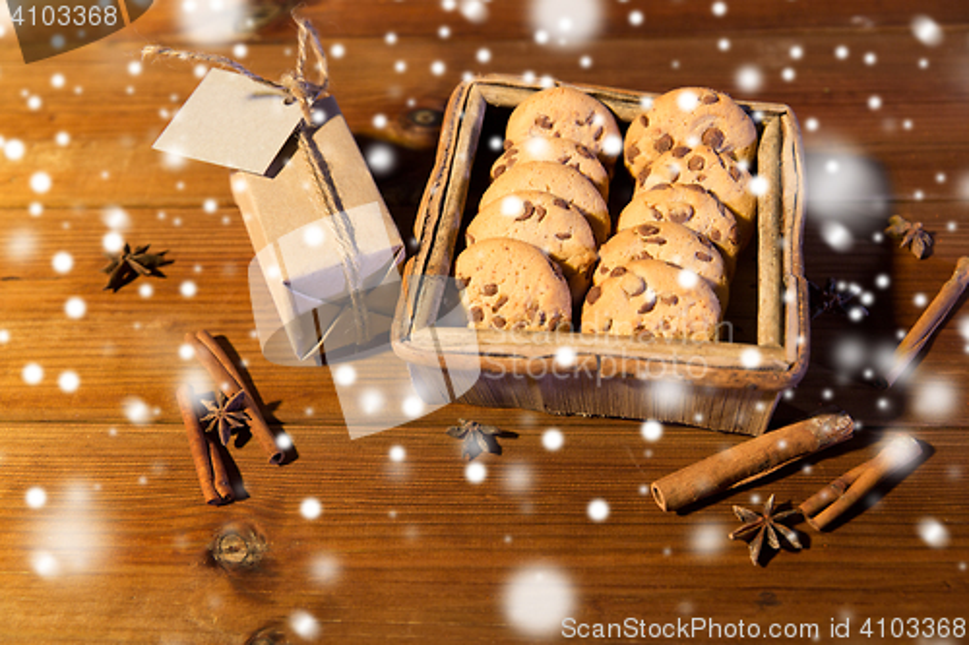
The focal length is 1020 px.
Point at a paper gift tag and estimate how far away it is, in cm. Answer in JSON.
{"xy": [231, 124], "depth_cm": 52.0}
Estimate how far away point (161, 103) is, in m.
0.66
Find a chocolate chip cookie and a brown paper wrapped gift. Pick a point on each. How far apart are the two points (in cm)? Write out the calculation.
Chocolate chip cookie: at (652, 305), depth ≈ 45.3 cm
Brown paper wrapped gift: at (297, 202), depth ≈ 50.3 cm
Gap across the image ≈ 17.4 cm
Depth gap = 50.3 - 45.3 = 5.0 cm
Distance = √(gap across the image² + depth gap²) = √(17.4² + 5.0²) = 18.1 cm
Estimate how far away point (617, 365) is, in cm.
43.5
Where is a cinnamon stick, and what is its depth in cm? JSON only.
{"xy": [750, 460], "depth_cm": 46.8}
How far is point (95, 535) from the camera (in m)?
0.47
